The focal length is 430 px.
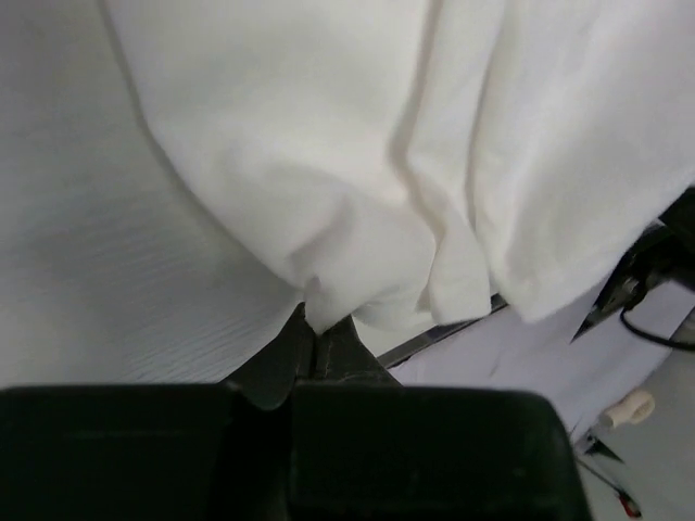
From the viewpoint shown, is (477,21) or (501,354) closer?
(477,21)

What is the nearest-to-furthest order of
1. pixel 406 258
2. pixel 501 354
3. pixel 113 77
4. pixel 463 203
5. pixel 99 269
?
1. pixel 113 77
2. pixel 99 269
3. pixel 406 258
4. pixel 463 203
5. pixel 501 354

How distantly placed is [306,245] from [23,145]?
0.079 meters

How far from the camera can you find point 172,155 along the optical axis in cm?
11.3

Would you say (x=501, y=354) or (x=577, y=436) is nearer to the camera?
(x=501, y=354)

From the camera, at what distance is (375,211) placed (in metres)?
0.152

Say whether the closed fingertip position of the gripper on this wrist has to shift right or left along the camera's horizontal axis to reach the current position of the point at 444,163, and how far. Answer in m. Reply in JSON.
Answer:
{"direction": "right", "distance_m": 0.046}

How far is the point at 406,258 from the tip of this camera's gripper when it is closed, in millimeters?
35

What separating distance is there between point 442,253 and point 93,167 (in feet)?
0.392

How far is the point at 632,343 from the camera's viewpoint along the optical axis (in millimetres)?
571

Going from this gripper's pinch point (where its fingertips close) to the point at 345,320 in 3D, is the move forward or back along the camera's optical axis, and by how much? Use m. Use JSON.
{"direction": "back", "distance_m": 0.026}

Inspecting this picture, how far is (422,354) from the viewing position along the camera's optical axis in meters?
0.255

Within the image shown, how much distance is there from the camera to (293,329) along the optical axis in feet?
0.374

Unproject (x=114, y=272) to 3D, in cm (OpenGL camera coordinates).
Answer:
(-6.7, -0.2, -12.6)

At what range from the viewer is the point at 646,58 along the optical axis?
0.660 ft

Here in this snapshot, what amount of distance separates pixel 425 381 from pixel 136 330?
0.634 feet

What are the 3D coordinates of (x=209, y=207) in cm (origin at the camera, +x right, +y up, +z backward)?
(-3.8, 1.7, -12.5)

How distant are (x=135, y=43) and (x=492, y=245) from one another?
0.532 feet

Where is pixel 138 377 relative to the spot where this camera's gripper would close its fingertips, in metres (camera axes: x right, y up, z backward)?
(-0.068, -0.024, -0.005)

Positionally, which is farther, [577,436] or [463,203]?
[577,436]

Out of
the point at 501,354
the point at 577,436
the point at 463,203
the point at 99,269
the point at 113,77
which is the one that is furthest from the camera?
the point at 577,436

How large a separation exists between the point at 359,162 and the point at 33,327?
11.3 centimetres

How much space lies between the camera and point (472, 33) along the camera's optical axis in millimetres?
140

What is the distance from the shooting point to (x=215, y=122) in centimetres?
11.4

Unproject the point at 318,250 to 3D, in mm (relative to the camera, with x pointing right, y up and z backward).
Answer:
(-7, 5, -141)

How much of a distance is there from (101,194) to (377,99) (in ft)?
0.284

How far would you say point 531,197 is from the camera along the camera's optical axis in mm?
201
